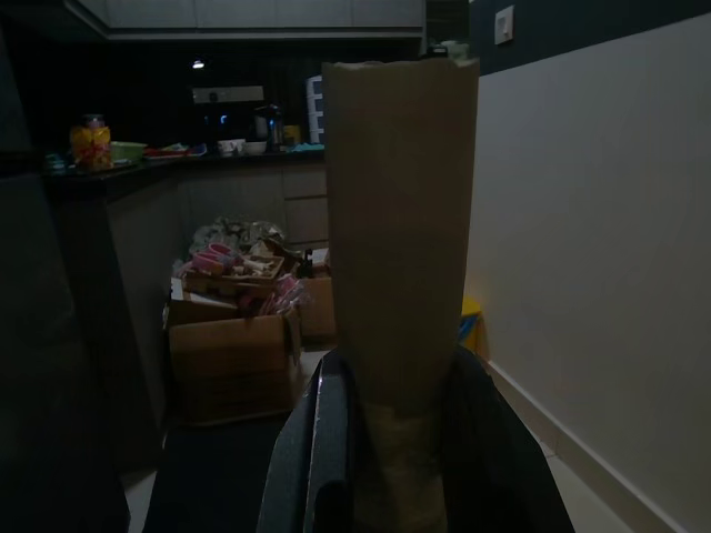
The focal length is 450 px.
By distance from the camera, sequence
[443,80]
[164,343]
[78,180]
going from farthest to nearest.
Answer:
1. [164,343]
2. [78,180]
3. [443,80]

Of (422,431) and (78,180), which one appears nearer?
(422,431)

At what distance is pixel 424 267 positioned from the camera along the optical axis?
0.077 meters

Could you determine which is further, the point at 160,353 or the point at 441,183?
the point at 160,353

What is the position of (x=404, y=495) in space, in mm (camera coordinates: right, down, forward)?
(10, 44, 85)

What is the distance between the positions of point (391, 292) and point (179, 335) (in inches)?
46.76

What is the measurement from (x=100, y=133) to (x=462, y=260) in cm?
166.3

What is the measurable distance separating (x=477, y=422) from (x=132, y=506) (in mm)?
1089

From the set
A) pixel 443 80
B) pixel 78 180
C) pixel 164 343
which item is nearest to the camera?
pixel 443 80

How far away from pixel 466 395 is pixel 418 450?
0.054ft

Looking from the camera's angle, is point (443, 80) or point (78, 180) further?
point (78, 180)

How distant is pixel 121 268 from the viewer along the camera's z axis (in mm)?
973

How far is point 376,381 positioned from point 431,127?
0.046m

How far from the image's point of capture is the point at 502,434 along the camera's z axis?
71 mm

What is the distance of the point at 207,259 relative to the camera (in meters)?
1.328

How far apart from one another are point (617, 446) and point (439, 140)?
3.156 ft

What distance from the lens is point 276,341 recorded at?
1170 mm

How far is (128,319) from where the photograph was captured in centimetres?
97.9

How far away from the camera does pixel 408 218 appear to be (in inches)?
2.90

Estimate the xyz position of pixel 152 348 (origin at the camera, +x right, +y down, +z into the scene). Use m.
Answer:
(-0.503, 0.212, 1.119)

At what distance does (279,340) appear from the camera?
3.845ft

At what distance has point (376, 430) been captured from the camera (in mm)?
86

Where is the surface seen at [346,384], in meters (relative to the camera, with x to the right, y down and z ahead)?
(-0.002, 0.022, 0.082)
